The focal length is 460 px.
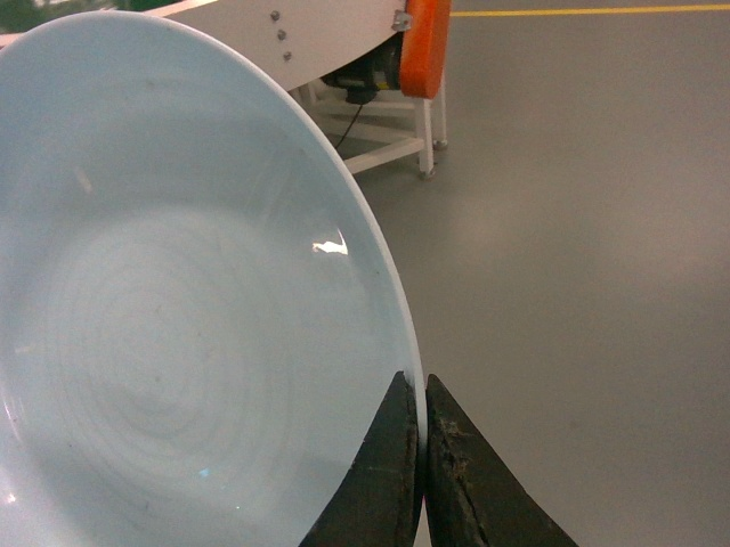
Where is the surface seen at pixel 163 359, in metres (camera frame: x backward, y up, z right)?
(-0.135, -0.022, -0.062)

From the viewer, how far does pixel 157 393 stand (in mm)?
137

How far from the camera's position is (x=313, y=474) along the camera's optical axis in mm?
118

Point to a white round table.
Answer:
(325, 40)

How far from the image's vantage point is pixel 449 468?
0.073 m

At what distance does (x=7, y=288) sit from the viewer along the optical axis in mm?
148

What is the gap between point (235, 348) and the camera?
125mm

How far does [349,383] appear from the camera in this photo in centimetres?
10.4

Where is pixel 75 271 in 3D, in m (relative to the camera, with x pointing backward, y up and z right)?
(-0.144, 0.005, -0.095)

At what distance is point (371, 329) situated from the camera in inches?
3.99

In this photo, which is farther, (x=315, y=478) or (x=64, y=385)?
(x=64, y=385)

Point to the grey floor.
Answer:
[582,251]

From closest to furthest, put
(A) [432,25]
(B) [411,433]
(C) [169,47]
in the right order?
(B) [411,433], (C) [169,47], (A) [432,25]

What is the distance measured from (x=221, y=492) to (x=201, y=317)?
51 mm

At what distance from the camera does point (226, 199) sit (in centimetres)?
12.1

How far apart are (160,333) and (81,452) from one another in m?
0.053

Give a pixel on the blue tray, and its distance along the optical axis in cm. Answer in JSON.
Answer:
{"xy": [171, 319], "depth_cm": 13.3}

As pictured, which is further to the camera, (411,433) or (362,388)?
(362,388)

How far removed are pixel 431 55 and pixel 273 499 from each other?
134.2 centimetres

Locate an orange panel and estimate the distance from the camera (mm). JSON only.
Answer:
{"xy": [424, 48], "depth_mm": 1230}
